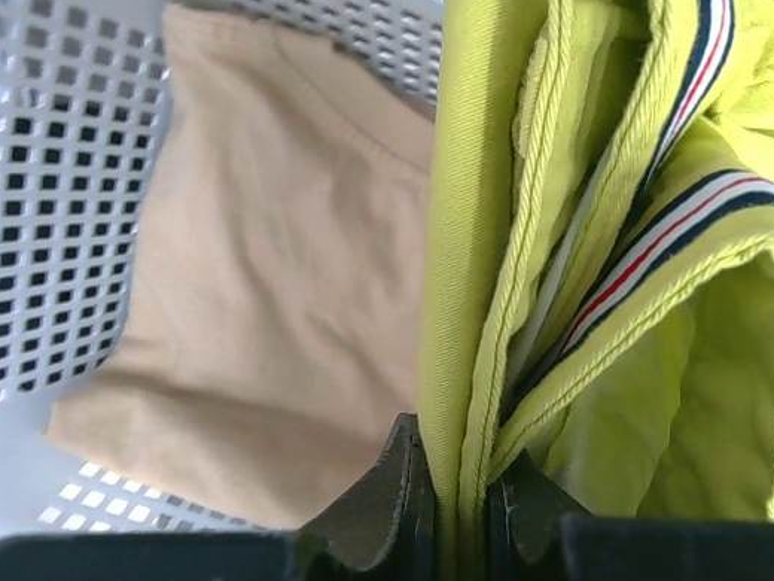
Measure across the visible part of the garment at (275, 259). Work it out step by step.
True span ~ 21.7 cm
Opposite edges: (206, 505), (335, 50)
Span in pixels = sqrt((335 - 206)**2 + (505 - 50)**2) = 473 px
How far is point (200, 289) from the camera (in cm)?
28.9
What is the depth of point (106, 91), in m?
0.24
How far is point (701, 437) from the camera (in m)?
0.15
